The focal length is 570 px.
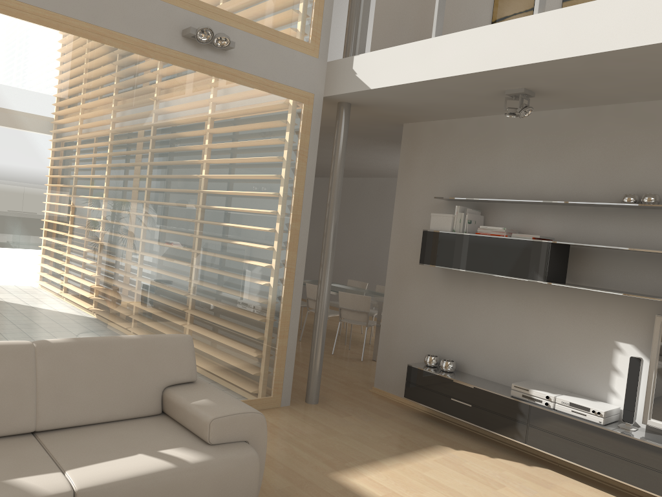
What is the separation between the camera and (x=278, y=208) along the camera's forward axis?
4745 millimetres

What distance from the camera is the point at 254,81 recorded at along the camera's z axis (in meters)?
4.48

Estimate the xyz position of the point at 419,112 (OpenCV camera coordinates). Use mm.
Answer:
(794, -1219, 5158)

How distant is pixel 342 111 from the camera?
506 centimetres

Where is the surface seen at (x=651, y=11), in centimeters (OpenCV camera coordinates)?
(167, -123, 298)

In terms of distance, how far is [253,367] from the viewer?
474 cm

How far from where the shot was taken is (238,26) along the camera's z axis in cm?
434

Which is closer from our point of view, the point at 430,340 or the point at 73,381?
the point at 73,381

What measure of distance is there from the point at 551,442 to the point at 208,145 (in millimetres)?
3279

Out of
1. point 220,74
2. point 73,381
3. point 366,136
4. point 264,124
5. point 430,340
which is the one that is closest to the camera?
point 73,381

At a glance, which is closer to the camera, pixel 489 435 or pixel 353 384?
pixel 489 435

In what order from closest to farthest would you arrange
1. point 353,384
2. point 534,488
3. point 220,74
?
point 534,488
point 220,74
point 353,384

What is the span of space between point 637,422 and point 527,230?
5.24 ft

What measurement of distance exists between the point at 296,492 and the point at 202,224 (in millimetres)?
2014

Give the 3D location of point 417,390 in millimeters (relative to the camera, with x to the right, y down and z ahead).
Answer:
(752, 1236, 4994)

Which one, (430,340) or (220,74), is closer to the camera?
(220,74)

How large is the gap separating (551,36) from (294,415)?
3.39 meters

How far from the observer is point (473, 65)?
12.5 ft

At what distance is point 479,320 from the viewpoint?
4.92m

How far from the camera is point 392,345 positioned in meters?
5.64

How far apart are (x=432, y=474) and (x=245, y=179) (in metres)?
2.55

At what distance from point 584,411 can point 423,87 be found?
101 inches

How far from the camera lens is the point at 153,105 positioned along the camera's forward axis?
3.97 meters
